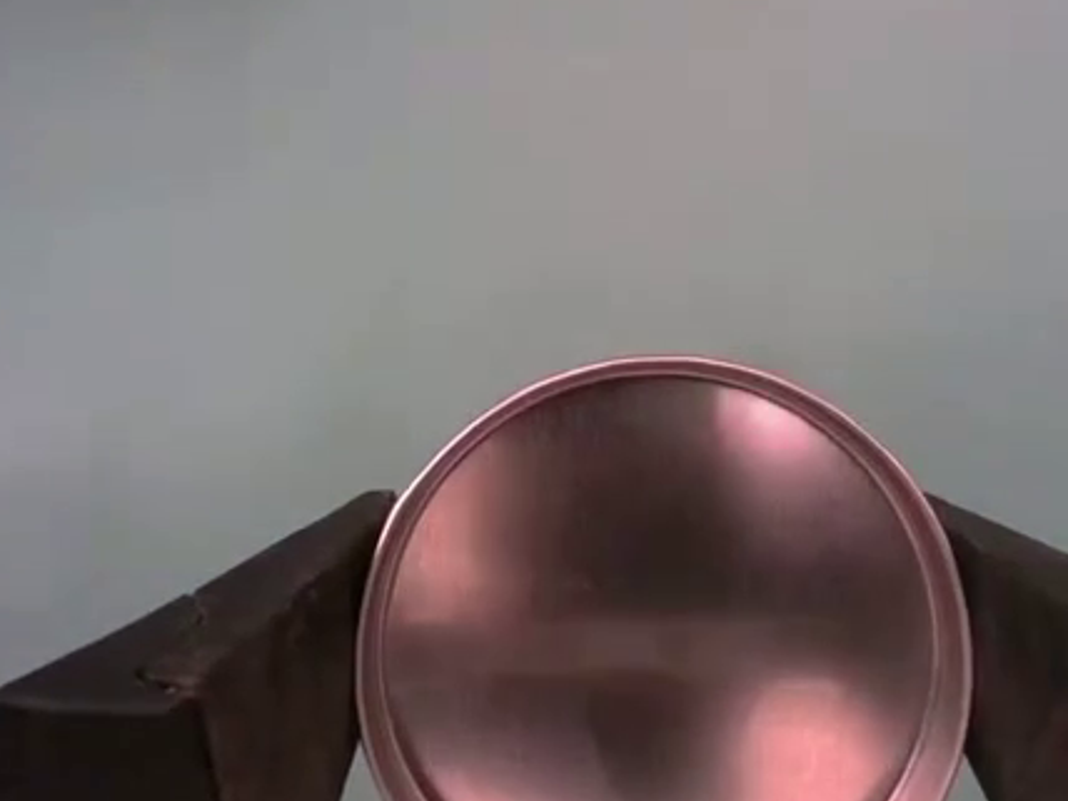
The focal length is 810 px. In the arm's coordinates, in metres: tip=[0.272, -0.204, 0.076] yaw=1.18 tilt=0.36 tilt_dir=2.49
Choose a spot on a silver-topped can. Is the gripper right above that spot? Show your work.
Silver-topped can: pixel (662, 602)
Where the gripper would land: (651, 527)
Offset right in the picture ≈ -0.002 m
Offset up in the picture ≈ -0.006 m
Picture right, in the arm's axes = (cos(yaw), sin(yaw)) = (cos(1.18), sin(1.18)) = (0.381, 0.925)
Picture up, in the arm's axes = (-sin(yaw), cos(yaw)) = (-0.925, 0.381)
Move = offset right · picture right + offset up · picture up = -0.002 · (0.381, 0.925) + (-0.006) · (-0.925, 0.381) = (0.005, -0.004) m
Goal = tip + move = (0.272, -0.204) + (0.005, -0.004) = (0.277, -0.208) m
Length of the move = √(0.005² + (-0.004)²) = 0.006 m
Lined up (within 0.02 m)? 0.006 < 0.02, so yes
